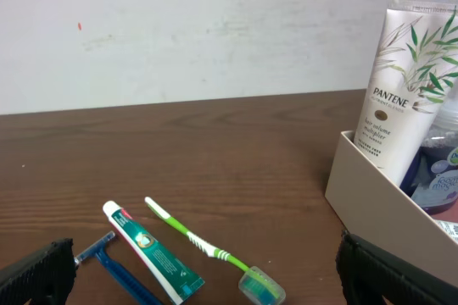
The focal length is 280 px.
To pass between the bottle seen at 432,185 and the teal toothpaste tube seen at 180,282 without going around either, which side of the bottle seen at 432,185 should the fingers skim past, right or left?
left
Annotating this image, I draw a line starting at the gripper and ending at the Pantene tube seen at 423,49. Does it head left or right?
right
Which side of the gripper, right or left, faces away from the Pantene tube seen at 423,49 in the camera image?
left
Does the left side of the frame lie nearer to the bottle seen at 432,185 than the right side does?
no
